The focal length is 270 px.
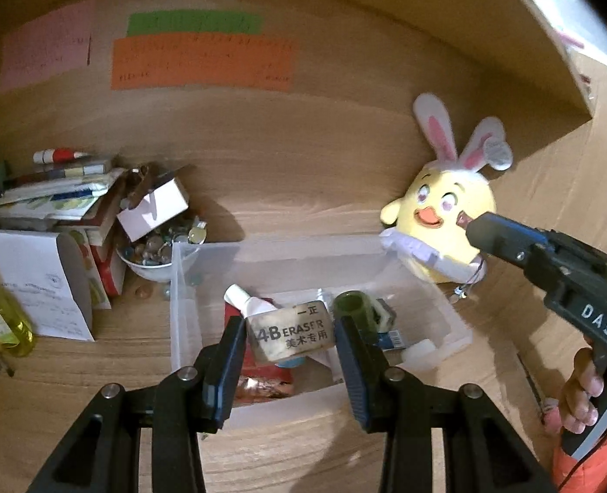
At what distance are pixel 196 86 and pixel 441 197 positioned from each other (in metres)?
0.331

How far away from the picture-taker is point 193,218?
0.290m

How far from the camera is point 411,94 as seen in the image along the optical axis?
31.8 centimetres

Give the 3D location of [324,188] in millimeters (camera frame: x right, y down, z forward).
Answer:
(30, -84, 380)

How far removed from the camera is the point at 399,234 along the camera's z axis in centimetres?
35.4

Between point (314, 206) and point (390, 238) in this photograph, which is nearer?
point (390, 238)

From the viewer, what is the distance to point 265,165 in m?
0.329

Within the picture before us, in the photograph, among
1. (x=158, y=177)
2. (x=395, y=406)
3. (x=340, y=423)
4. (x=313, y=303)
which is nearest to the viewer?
(x=395, y=406)

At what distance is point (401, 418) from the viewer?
0.057 m

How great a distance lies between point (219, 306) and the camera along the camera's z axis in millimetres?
276

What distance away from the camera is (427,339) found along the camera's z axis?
248 mm

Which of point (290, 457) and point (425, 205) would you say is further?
point (425, 205)

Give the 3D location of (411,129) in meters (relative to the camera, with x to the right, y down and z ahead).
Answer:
(0.167, -0.180, 0.358)

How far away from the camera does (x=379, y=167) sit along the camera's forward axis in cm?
38.6

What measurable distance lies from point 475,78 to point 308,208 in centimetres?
37.4

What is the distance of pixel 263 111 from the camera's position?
284 millimetres

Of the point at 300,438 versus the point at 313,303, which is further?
the point at 300,438

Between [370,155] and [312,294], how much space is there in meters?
0.217

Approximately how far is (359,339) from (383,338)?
200 millimetres

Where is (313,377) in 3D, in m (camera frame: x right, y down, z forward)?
(0.010, 0.125, 0.235)

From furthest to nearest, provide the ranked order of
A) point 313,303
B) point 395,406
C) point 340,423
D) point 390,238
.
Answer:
point 390,238
point 340,423
point 313,303
point 395,406

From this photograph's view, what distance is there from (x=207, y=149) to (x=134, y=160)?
9.2 centimetres

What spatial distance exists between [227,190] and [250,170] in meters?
0.039
